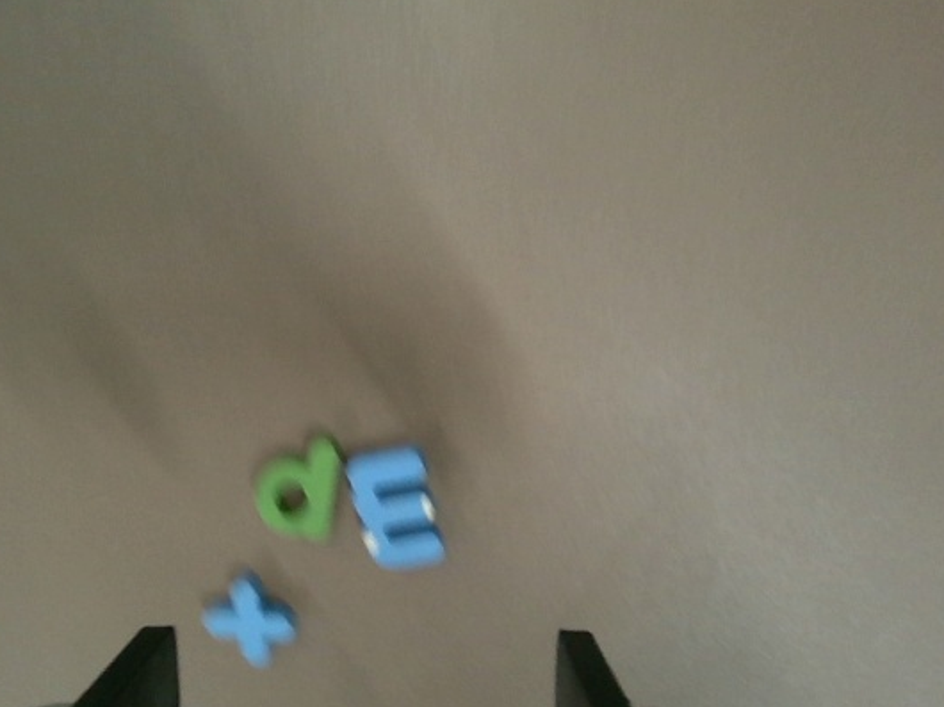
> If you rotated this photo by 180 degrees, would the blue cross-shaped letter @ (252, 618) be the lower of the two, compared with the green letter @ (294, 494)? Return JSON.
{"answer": "no"}
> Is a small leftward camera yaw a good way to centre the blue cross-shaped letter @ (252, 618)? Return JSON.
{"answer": "yes"}
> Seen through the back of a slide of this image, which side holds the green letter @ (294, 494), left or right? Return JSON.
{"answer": "right"}
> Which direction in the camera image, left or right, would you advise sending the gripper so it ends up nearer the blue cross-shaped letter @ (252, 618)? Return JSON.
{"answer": "left"}
